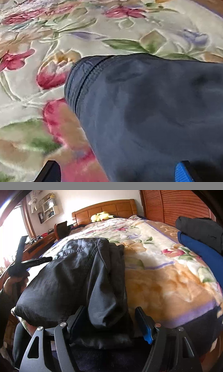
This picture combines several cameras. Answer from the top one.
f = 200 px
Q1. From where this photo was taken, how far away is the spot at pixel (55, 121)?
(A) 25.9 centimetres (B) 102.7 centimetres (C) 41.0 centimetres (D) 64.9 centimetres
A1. A

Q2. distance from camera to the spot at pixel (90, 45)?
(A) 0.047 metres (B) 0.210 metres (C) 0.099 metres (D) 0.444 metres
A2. D

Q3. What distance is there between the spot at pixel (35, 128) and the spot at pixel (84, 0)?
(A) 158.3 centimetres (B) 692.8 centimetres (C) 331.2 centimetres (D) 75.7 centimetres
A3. D

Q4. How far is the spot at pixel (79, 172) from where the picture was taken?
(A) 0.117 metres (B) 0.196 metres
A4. B

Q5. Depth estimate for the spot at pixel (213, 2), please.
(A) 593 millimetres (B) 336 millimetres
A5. A

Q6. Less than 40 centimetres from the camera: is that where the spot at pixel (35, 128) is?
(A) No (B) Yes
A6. B

